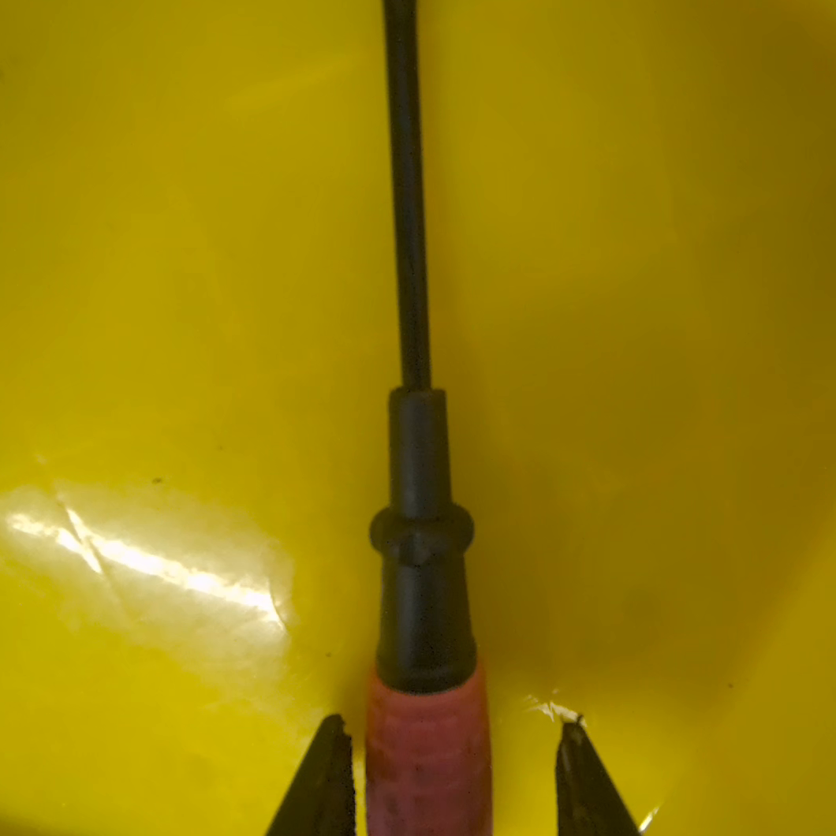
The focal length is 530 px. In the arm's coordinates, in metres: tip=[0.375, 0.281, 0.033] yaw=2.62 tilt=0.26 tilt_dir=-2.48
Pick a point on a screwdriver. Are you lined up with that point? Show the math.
Screwdriver: at (427, 764)
Going straight down, the gripper lands at: (481, 748)
Error right in the picture ≈ -0.009 m
Error up in the picture ≈ 0.008 m, ignoring height (the point only appears below the landing spot because of the viewpoint)
Picture right, in the arm's axes = (cos(yaw), sin(yaw)) = (cos(2.62), sin(2.62)) = (-0.867, 0.498)
Picture up, in the arm's axes = (-sin(yaw), cos(yaw)) = (-0.498, -0.867)
Move = error right × picture right + error up × picture up = -0.009 × (-0.867, 0.498) + 0.008 × (-0.498, -0.867) = (0.004, -0.011) m
New position = tip + move = (0.375, 0.281) + (0.004, -0.011) = (0.379, 0.270) m
Distance to move = √(0.004² + (-0.011)²) = 0.012 m
Lined up (within 0.02 m)? 0.012 < 0.02, so yes
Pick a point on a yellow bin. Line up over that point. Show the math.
Yellow bin: at (81, 273)
Going straight down, the gripper lands at: (481, 748)
Error right in the picture ≈ -0.057 m
Error up in the picture ≈ 0.076 m
Picture right, in the arm's axes = (cos(yaw), sin(yaw)) = (cos(2.62), sin(2.62)) = (-0.867, 0.498)
Picture up, in the arm's axes = (-sin(yaw), cos(yaw)) = (-0.498, -0.867)
Move = error right × picture right + error up × picture up = -0.057 × (-0.867, 0.498) + 0.076 × (-0.498, -0.867) = (0.012, -0.094) m
New position = tip + move = (0.375, 0.281) + (0.012, -0.094) = (0.387, 0.187) m
Distance to move = √(0.012² + (-0.094)²) = 0.095 m
Already lined up (within 0.02 m)? 0.095 ≥ 0.02, so no
